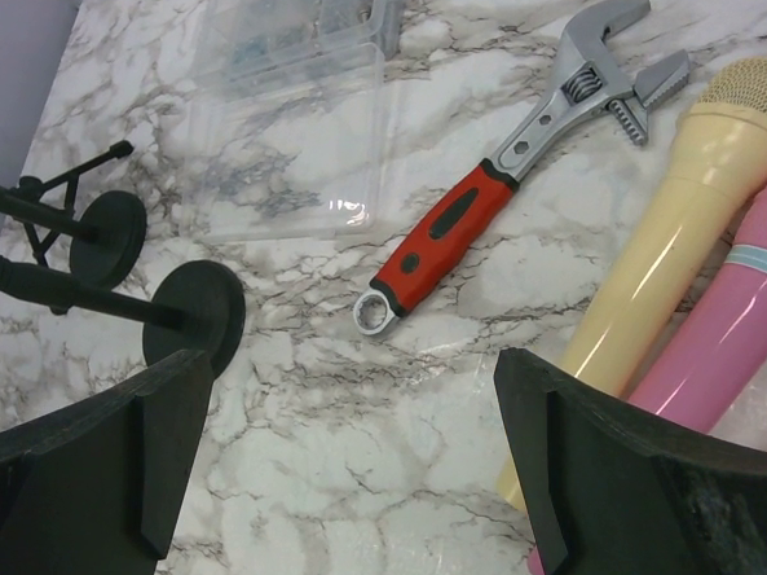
<question>If things can only be pushed rightward in the camera's view, which of the pink microphone at (734, 329) or the wrench at (590, 87) should be pushed to widen the gap between them?</question>
<answer>the pink microphone</answer>
<question>Would a rule saying the gripper must be to the left of the wrench at (590, 87), in the camera's view, be satisfied?</question>
<answer>yes</answer>
